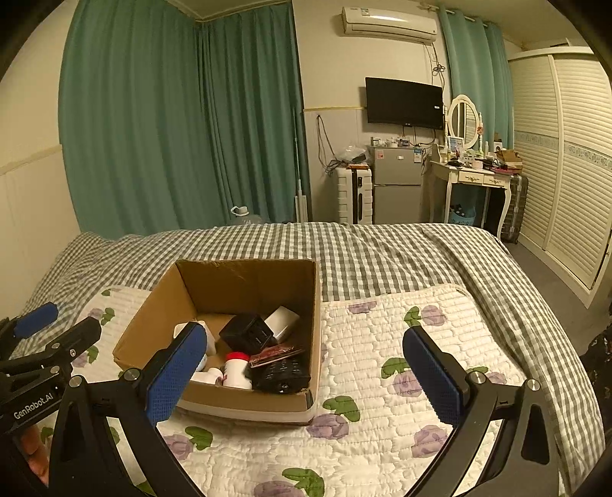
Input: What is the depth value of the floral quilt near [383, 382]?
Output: 9.8 in
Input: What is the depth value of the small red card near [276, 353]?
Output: 10.0 in
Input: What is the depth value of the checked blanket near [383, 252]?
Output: 19.0 in
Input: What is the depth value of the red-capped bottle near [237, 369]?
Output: 10.0 in
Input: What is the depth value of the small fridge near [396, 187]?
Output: 67.0 in
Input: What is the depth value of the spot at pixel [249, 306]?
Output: 14.2 in
